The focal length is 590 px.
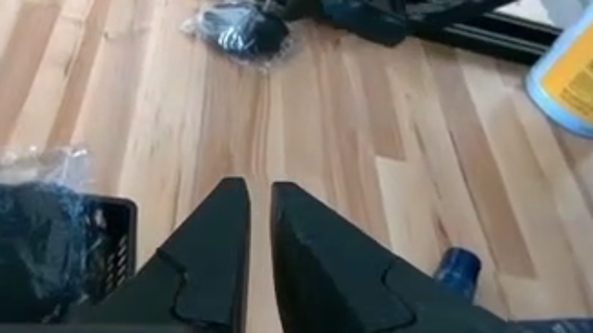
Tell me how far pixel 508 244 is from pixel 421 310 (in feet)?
1.693

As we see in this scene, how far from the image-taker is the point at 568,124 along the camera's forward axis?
695 millimetres

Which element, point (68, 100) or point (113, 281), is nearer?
point (113, 281)

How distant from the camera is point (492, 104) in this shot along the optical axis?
0.683m

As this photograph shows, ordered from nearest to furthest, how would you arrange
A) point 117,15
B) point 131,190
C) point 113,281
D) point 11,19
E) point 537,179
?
point 113,281, point 131,190, point 11,19, point 117,15, point 537,179

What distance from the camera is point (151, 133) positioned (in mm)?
481

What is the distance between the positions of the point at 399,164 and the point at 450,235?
0.077 m

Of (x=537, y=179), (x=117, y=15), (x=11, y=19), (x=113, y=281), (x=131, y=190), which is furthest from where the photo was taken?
(x=537, y=179)

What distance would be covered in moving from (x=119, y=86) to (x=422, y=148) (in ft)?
0.967

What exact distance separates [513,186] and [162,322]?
0.588 m

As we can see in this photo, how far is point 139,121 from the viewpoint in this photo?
1.590 feet

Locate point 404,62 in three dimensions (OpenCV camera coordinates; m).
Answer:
(0.118, -0.117, 0.677)

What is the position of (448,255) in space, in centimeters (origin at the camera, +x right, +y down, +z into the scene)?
(11.6, 6.9, 49.3)

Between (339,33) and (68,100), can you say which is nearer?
(68,100)

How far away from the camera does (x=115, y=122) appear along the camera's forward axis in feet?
1.555

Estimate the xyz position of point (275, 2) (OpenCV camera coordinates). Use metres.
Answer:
(-0.024, -0.180, 0.639)

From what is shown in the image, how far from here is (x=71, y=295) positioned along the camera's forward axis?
339mm

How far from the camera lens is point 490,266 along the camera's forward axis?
526 mm

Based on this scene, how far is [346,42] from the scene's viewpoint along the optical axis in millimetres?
662

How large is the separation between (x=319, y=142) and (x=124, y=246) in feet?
0.779

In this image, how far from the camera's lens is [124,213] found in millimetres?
365

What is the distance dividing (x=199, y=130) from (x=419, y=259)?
20.9 centimetres

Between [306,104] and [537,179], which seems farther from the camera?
[537,179]
